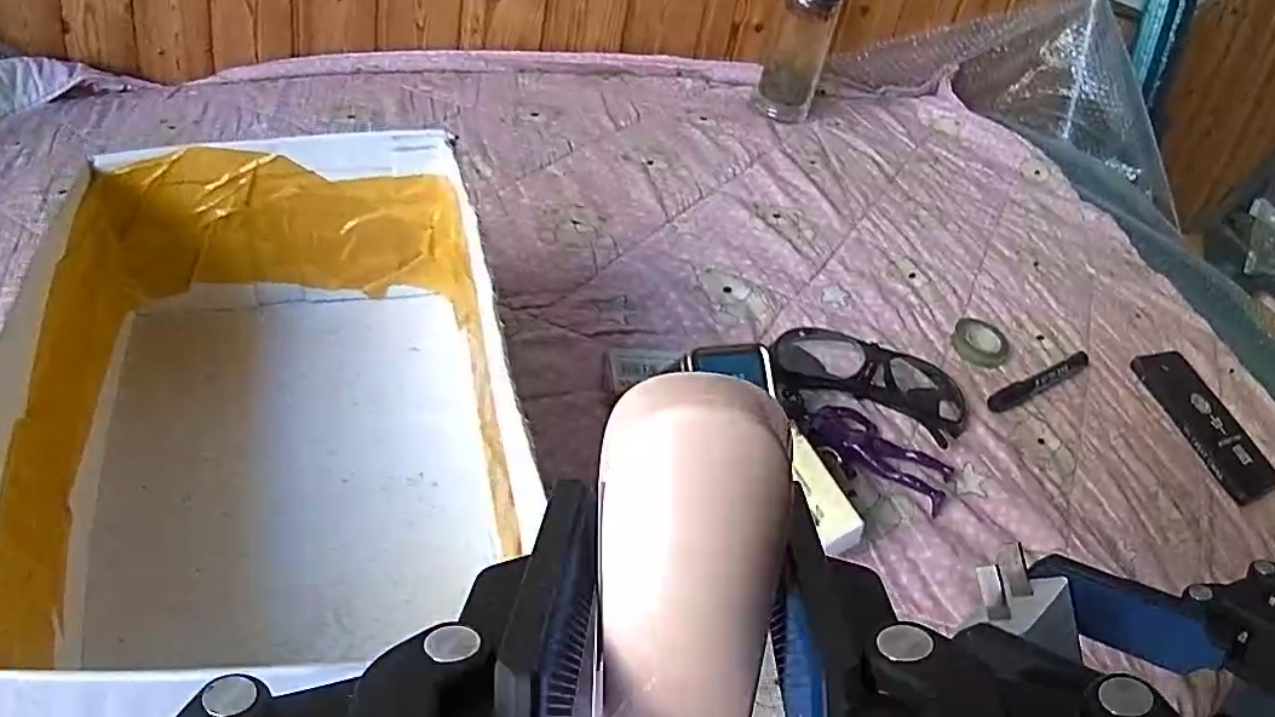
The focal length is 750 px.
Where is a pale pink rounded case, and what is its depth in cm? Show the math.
Pixel: (691, 556)
Edges: (597, 574), (783, 579)
Span in pixels = sqrt((783 - 597)^2 + (579 - 574)^2) = 186 px
Physical span: about 2.4 cm
Distance from the camera = focal length * physical span / span in pixels = 750 * 2.4 / 186 = 9.7 cm
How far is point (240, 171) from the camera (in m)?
0.367
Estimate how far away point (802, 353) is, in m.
0.502
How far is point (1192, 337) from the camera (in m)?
0.646
